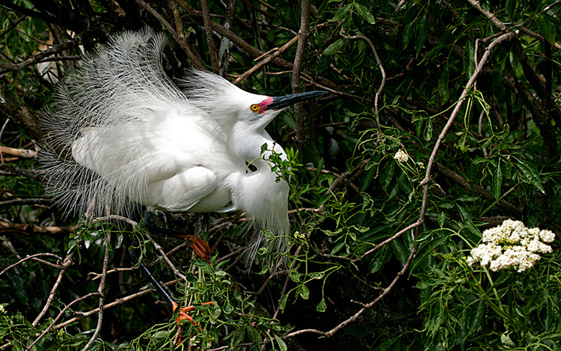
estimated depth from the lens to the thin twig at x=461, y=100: 86 cm
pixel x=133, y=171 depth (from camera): 115 cm
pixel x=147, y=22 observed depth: 124 cm
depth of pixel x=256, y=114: 111 cm
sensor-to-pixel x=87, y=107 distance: 119 cm
